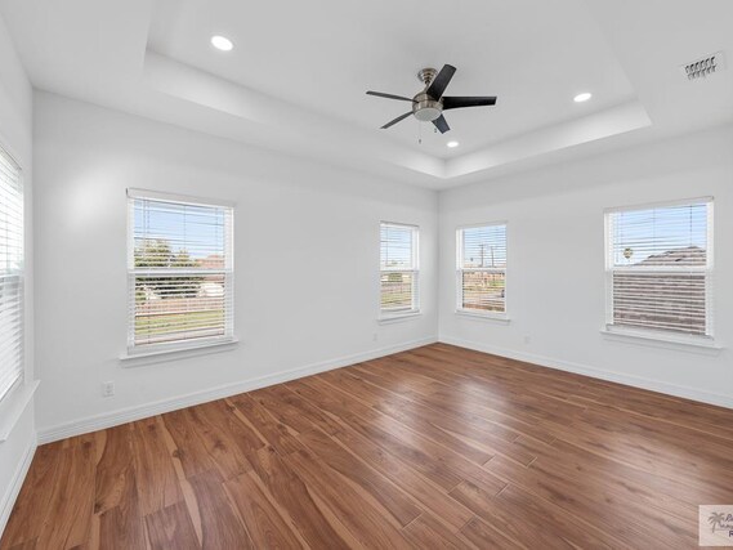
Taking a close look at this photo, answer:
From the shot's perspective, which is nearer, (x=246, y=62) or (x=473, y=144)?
(x=246, y=62)

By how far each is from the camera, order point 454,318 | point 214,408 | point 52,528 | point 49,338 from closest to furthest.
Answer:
point 52,528
point 49,338
point 214,408
point 454,318

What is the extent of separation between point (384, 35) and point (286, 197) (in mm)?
2100

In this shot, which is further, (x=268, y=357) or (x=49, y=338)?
(x=268, y=357)

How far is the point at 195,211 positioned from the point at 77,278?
1.09 meters

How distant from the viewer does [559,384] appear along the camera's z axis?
375 centimetres

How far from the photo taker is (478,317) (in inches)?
206

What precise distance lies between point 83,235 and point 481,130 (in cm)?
411

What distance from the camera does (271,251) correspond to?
154 inches

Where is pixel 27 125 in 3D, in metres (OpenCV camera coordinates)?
(-2.42, -1.07, 2.55)

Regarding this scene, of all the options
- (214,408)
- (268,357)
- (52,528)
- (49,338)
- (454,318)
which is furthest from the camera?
(454,318)

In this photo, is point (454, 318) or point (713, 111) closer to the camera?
point (713, 111)

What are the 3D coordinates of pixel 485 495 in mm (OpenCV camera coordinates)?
(714, 1317, 1988)

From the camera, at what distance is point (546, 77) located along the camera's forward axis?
289 centimetres

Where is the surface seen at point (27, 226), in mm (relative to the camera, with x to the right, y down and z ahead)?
(-2408, -349, 2539)

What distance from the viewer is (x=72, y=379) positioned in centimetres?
285

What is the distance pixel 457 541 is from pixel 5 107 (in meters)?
3.45

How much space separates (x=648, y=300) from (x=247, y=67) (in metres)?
4.64

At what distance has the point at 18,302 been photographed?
7.74 ft

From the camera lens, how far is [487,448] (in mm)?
2486

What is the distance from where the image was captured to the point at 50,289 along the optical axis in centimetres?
276

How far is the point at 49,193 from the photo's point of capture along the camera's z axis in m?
2.75

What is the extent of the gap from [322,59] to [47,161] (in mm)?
2276
